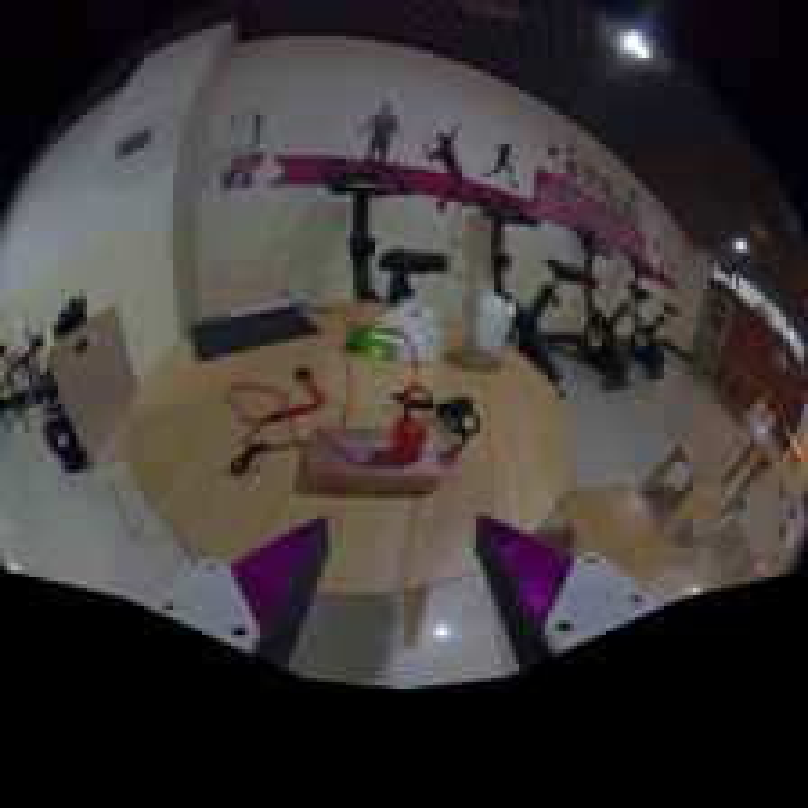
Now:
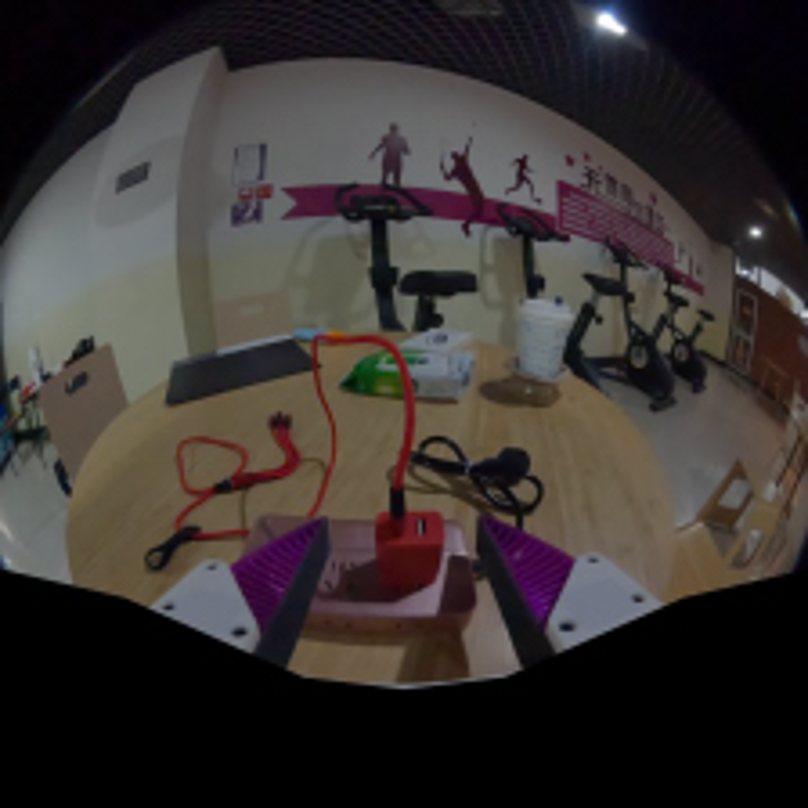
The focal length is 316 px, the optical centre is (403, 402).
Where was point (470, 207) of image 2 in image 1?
[448, 186]
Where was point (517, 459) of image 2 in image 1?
[465, 404]
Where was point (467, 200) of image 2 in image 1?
[446, 179]
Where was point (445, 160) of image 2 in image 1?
[431, 141]
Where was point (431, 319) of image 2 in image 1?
[403, 291]
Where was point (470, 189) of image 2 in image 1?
[451, 169]
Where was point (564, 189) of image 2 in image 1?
[542, 177]
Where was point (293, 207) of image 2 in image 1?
[282, 175]
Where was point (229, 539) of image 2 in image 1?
[288, 448]
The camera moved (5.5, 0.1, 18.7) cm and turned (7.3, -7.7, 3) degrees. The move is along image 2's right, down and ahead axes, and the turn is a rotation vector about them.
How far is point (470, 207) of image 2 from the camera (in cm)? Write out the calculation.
In image 1: (448, 186)
Lens distortion: too large to triangulate
Estimated depth ≈ 191.6 cm
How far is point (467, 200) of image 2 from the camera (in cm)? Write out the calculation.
In image 1: (446, 179)
Lens distortion: too large to triangulate
Estimated depth ≈ 188.4 cm
